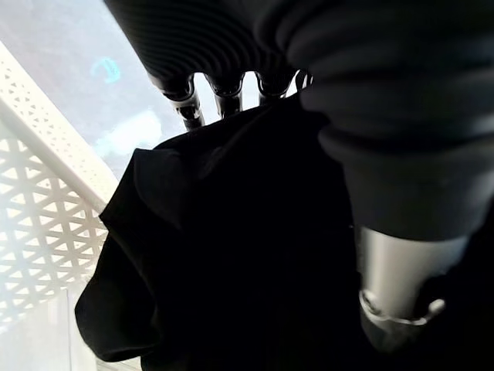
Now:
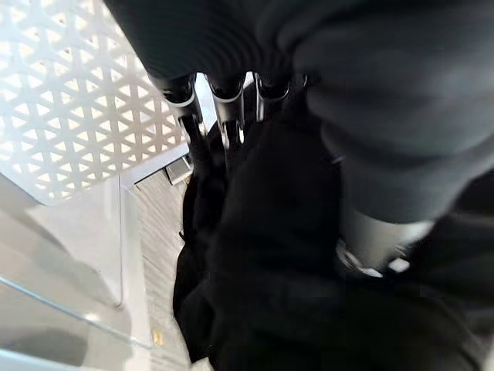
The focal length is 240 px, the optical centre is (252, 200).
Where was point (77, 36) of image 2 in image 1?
[3, 189]
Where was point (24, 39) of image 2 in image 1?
out of view
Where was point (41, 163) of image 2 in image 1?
out of view
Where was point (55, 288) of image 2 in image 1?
out of view
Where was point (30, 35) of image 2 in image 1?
out of view
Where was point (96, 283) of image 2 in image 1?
out of view
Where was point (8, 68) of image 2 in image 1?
out of view
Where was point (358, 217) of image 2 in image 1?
on the gripper
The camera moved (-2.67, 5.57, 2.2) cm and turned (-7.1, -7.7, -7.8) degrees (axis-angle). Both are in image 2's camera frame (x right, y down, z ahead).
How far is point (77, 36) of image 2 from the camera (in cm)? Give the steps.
Same point in image 1: (3, 189)
Lens distortion: small
With the camera's turn undone = (3, 189) rotated by (7.1, 7.7, 7.8) degrees = (63, 133)
Disparity in y = 133 − 36 = 97 px
Pixels from centre = 133 − 200 = -67 px
Depth = (focal length × move down − pixels from centre × move ahead) / disparity = (240 × 5.57 − (-67) × 2.2) / 97 = (1336.8 − (-147.4)) / 97 = 1484.2 / 97 = 15.3 cm
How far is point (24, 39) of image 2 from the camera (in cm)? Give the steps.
Same point in image 1: out of view, so can't triangulate
Estimated depth ≈ 14.2 cm
